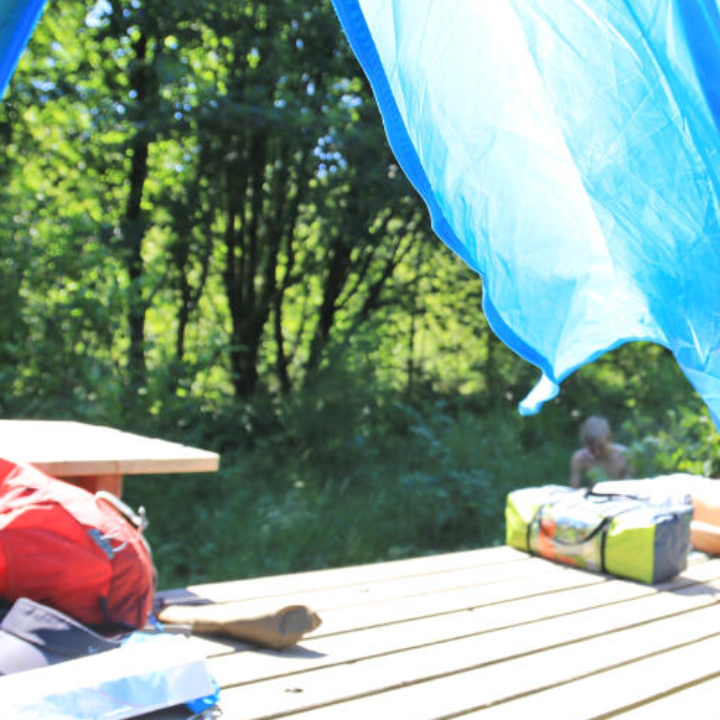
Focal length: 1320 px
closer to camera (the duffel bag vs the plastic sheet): the plastic sheet
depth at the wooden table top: 10.4 ft
